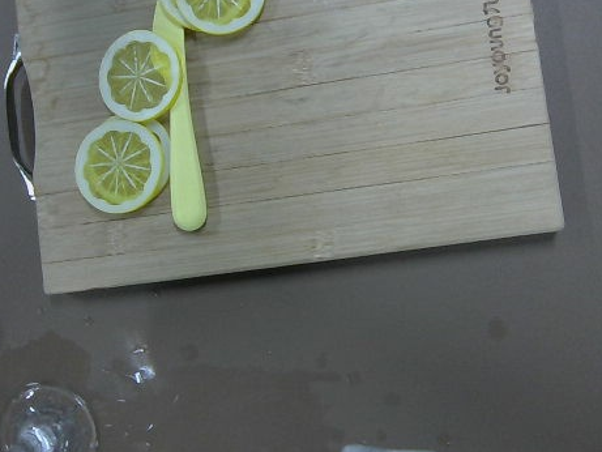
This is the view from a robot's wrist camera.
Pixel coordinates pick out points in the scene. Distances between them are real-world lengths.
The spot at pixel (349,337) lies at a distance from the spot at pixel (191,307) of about 10.6 centimeters.
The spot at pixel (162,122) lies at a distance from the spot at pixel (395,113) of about 14.7 centimeters.
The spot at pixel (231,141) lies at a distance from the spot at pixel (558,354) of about 24.0 centimeters.
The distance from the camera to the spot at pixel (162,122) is 38.8 centimeters.
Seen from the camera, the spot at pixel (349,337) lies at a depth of 38.5 centimeters.
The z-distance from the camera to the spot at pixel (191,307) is 40.5 centimeters.
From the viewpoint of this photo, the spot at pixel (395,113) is 36.4 centimeters away.
